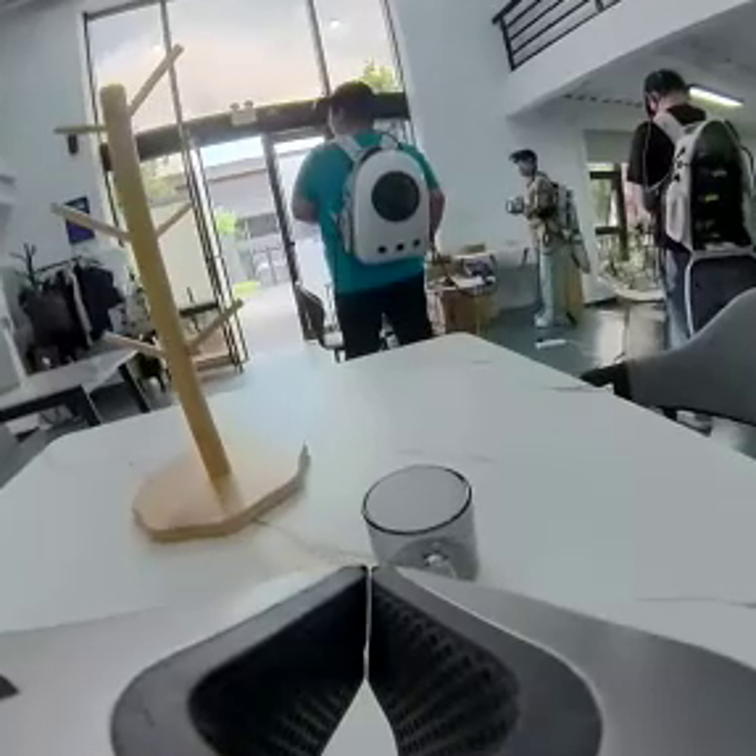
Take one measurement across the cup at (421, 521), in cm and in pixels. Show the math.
True size ≈ 5.1 cm
Edges: (364, 521), (472, 521)
Size in the image = 472 − 364 = 108 px
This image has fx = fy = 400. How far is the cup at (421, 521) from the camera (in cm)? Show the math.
Depth = focal length × true size ÷ size in the image = 400 × 5.1 ÷ 108 = 18.9 cm
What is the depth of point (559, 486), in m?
0.252
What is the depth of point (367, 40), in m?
3.651
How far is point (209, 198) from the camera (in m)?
3.806
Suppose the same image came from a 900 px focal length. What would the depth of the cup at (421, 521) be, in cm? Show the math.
Depth = focal length × true size ÷ size in the image = 900 × 5.1 ÷ 108 = 42.5 cm
